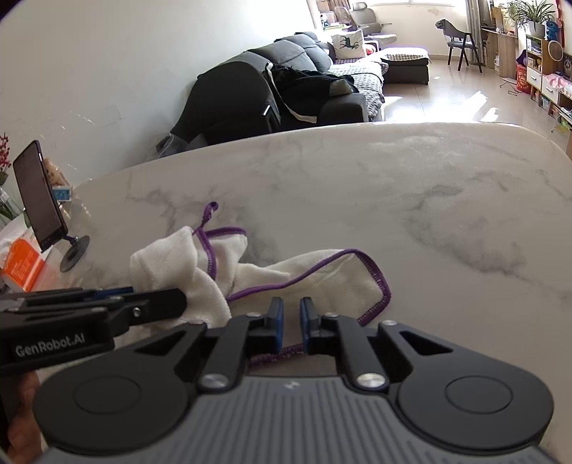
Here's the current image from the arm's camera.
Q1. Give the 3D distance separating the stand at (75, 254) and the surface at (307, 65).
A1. 206.6 cm

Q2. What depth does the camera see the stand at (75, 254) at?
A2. 33.4 cm

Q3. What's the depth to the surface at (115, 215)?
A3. 38.0 cm

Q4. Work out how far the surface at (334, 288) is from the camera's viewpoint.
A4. 15.5 cm

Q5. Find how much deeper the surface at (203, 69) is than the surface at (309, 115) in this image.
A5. 18.6 cm

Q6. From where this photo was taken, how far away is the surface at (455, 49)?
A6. 275.2 cm

